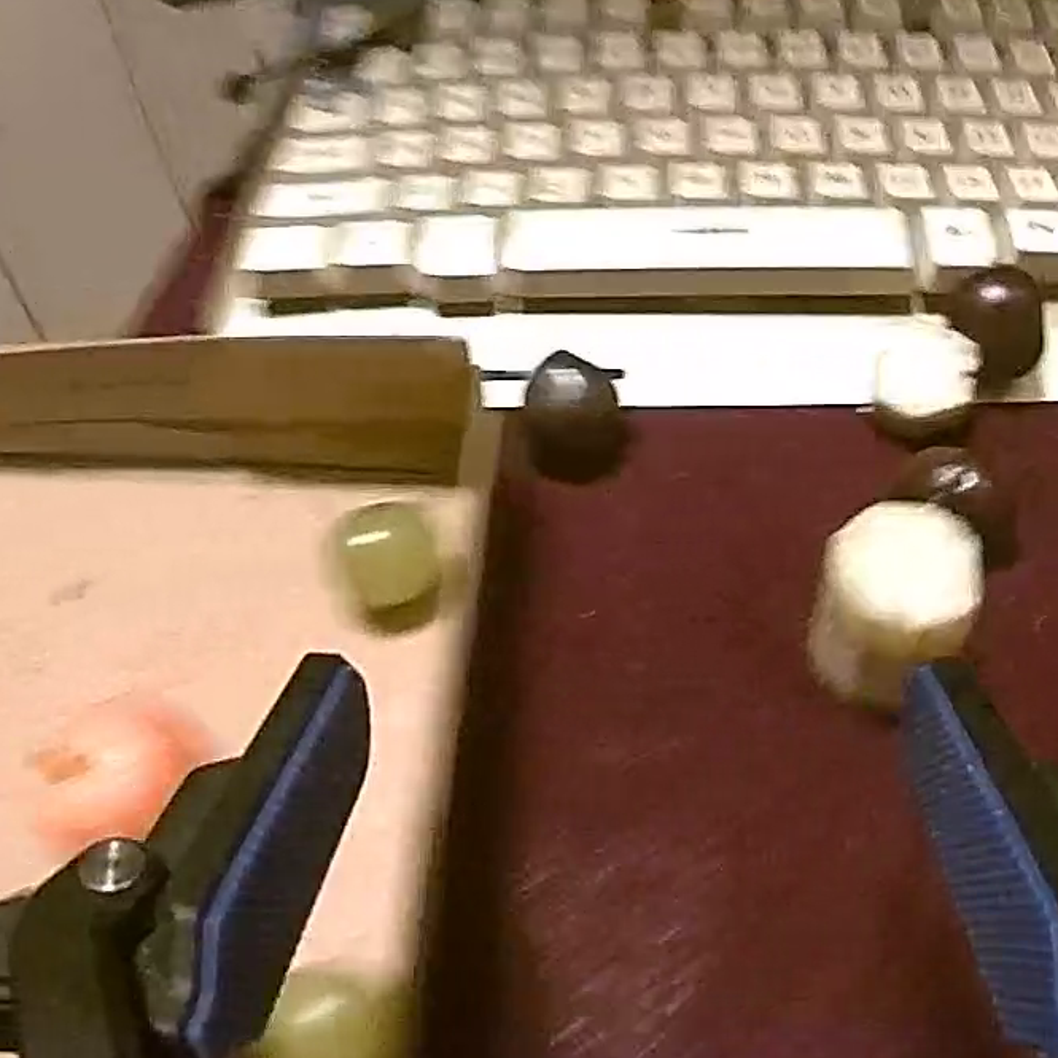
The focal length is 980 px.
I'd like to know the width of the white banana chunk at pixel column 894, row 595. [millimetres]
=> 30 mm, roughly.
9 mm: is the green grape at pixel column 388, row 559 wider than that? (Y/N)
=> Y
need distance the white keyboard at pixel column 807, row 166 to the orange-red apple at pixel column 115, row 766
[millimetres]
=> It's about 226 mm.
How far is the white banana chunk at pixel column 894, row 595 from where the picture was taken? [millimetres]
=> 165 mm from the camera.
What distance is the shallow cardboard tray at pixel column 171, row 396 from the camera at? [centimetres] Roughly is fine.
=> About 22 cm from the camera.
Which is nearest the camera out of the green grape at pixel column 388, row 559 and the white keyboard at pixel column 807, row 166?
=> The green grape is nearer the lens.
